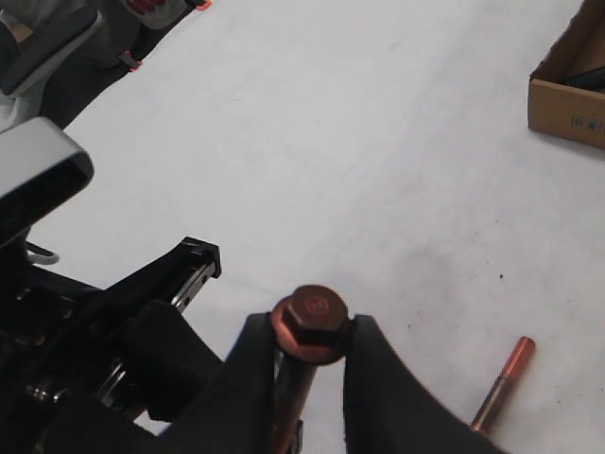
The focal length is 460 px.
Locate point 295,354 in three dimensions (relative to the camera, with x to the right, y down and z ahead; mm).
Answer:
(-3, 31, 99)

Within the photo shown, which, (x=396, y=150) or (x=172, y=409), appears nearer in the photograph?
(x=172, y=409)

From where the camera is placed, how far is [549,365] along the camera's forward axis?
270 millimetres

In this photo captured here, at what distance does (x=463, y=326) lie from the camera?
29.6 cm

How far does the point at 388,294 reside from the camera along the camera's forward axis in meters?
0.32

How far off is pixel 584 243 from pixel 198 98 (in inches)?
15.14

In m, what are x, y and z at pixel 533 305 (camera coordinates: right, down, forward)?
(0.139, 0.061, 0.288)

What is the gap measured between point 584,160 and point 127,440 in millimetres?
325

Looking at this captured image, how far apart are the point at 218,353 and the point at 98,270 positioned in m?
0.16

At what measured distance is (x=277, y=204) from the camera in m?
0.40

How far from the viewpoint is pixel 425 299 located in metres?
0.31

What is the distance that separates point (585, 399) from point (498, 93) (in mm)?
229

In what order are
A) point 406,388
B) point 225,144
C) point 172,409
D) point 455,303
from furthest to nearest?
point 225,144
point 455,303
point 172,409
point 406,388

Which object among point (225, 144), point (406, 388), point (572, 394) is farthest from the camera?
point (225, 144)

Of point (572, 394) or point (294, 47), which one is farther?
point (294, 47)

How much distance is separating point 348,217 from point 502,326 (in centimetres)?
13.4

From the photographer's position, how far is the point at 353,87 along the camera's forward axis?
0.43m

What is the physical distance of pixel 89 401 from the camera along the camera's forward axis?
0.419 feet

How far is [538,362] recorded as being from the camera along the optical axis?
27.3cm

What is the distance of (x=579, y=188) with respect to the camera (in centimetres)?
31.4

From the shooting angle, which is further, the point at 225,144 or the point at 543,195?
the point at 225,144

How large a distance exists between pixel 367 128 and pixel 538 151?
0.14 m

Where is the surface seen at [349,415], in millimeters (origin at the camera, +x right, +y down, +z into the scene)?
(8, 40, 90)
